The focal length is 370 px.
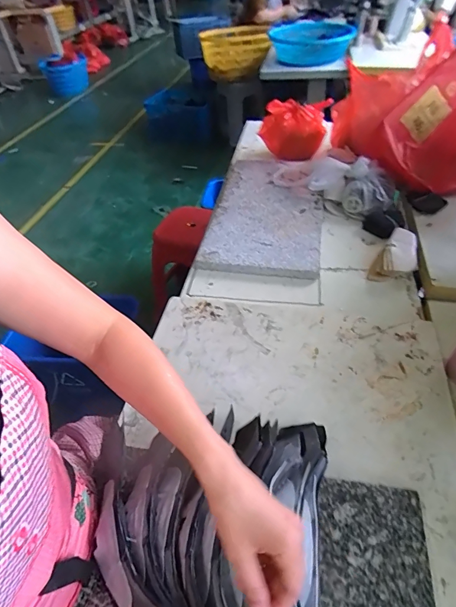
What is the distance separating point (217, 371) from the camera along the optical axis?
0.643 metres

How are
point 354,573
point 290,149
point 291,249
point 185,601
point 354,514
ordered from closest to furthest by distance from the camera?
1. point 185,601
2. point 354,573
3. point 354,514
4. point 291,249
5. point 290,149

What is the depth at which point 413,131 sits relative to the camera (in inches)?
41.95

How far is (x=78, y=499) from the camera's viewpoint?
0.423 metres

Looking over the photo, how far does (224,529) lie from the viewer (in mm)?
313

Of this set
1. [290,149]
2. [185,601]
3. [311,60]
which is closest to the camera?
[185,601]

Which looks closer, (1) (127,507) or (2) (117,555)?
(2) (117,555)

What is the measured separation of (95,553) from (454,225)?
40.16 inches

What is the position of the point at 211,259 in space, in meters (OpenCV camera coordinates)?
(-0.040, -0.105, 0.918)

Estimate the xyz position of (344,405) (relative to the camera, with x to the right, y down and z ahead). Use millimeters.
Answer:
(192, 169, 584)

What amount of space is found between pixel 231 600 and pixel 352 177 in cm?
102.4

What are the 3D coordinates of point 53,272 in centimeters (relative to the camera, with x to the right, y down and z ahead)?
(-16.0, -2.6, 34.4)

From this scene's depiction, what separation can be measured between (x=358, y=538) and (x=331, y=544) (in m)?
0.035

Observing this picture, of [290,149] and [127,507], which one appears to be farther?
[290,149]

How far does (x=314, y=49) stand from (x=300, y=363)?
2.363 meters

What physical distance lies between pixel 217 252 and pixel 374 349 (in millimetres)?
454

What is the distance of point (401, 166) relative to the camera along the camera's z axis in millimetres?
1052

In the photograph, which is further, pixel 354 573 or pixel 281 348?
pixel 281 348

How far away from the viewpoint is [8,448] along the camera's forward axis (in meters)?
0.227

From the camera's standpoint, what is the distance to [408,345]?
65.7 cm

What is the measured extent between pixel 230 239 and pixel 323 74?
1836 mm

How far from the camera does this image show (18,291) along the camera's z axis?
0.316 metres

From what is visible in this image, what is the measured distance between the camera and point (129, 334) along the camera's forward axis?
397 mm
